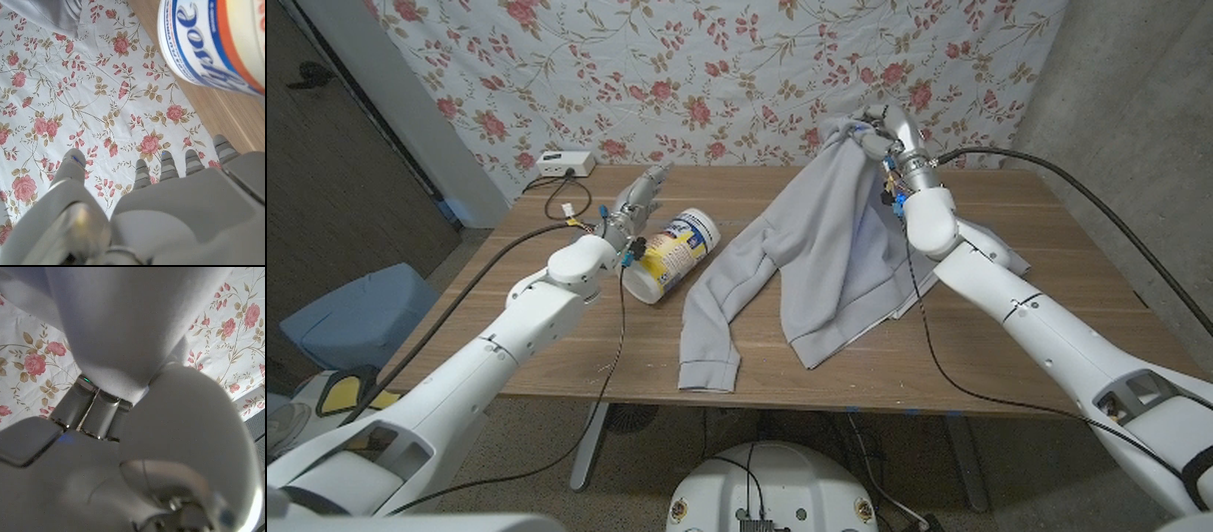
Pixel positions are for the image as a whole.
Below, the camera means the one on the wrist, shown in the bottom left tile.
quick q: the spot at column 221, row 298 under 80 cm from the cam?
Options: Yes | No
Yes
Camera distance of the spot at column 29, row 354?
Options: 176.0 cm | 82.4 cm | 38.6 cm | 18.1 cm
38.6 cm
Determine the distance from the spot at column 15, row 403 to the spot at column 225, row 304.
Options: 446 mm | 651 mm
651 mm
